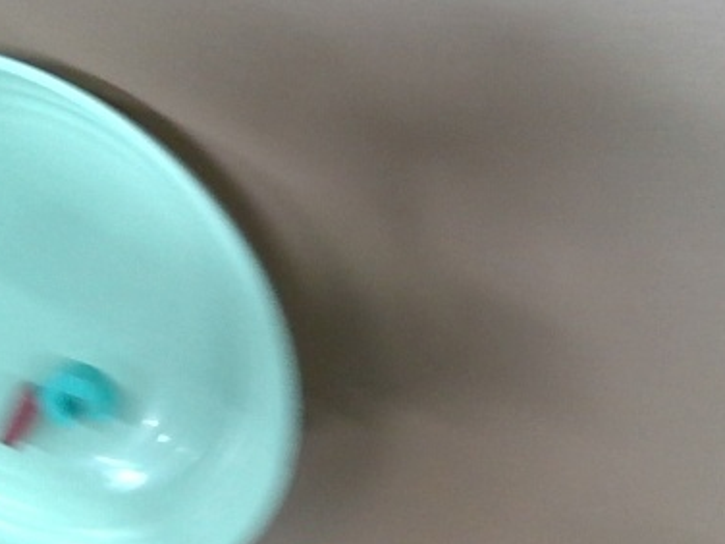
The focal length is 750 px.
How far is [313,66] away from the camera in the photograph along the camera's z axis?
207mm

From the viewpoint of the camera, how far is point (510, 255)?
0.220 meters

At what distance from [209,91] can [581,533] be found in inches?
7.44

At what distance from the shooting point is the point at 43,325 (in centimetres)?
24.8

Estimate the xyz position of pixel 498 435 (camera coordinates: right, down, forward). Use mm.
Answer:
(45, 54, 244)

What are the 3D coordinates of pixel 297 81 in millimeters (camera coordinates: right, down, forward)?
(-18, -52, 209)

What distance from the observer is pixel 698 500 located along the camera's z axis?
242mm

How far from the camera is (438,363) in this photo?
23.7 centimetres

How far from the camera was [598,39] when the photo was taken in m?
0.194

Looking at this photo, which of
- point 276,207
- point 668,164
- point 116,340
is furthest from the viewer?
point 116,340

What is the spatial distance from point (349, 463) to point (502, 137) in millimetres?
122

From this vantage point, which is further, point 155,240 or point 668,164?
point 155,240

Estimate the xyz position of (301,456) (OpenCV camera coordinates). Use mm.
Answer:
(-21, 65, 258)

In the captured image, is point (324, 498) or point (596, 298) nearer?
point (596, 298)

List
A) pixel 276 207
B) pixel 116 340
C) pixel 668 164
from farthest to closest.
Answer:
1. pixel 116 340
2. pixel 276 207
3. pixel 668 164

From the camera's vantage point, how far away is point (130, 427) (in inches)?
10.12

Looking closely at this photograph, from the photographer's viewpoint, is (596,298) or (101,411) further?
(101,411)

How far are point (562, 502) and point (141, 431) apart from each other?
14.7cm

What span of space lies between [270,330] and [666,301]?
115mm

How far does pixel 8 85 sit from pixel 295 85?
0.264ft

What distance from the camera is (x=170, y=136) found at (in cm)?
22.1

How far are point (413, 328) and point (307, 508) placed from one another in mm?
84

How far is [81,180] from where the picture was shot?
0.225 m
